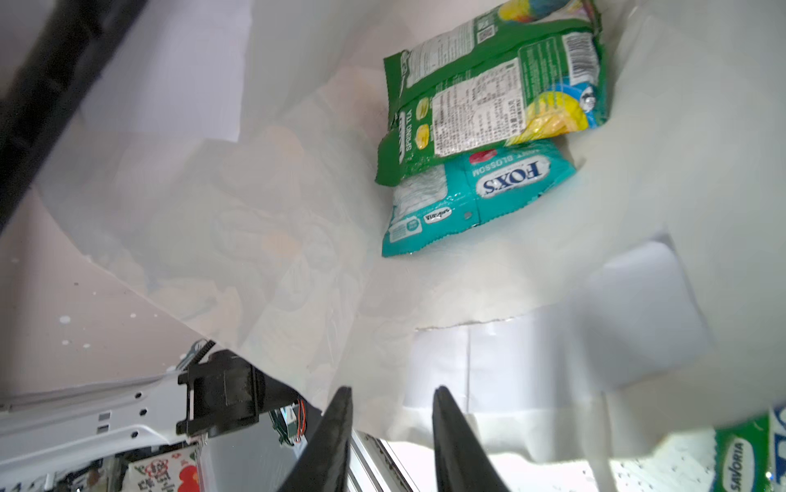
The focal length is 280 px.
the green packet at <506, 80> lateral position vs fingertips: right 3 inches
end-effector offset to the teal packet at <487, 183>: right 3 inches / up 2 inches / forward 4 inches
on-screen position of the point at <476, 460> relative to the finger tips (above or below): below
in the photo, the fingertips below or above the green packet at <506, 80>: below
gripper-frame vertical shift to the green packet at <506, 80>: up 4 inches
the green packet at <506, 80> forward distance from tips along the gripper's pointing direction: 5 inches
